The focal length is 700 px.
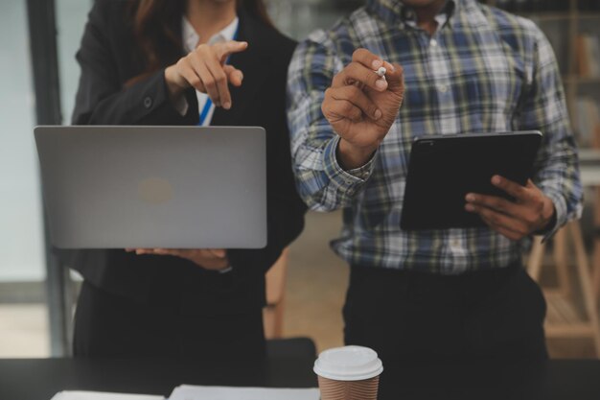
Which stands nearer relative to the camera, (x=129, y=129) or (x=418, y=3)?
(x=129, y=129)

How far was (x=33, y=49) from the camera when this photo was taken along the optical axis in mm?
2381

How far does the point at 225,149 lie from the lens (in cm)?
110

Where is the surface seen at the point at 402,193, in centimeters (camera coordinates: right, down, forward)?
(20, -1, 135)

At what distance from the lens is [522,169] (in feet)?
4.07

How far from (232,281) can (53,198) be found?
379mm

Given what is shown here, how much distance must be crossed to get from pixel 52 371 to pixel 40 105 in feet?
4.70

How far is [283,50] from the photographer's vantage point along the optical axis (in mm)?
1462

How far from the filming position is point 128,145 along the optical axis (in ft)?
3.61

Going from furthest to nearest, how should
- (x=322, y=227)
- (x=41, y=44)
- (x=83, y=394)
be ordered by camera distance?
(x=322, y=227) → (x=41, y=44) → (x=83, y=394)

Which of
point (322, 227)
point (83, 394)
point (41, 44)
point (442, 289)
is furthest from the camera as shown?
point (322, 227)

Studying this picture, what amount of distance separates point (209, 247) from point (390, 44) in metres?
0.55

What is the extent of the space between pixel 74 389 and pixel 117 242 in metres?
0.25

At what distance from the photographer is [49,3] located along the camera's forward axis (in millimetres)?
2357

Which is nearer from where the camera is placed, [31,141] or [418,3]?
[418,3]

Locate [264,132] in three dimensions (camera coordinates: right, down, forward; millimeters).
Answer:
(-55, -103, 1081)

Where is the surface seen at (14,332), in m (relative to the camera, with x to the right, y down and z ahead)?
(-1.19, 0.55, 2.93)

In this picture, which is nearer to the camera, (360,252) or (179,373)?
(179,373)

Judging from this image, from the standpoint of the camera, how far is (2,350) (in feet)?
9.59

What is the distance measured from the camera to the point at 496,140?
116cm

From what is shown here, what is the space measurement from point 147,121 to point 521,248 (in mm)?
783

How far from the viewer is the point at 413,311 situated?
1347mm

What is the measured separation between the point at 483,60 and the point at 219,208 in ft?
2.04
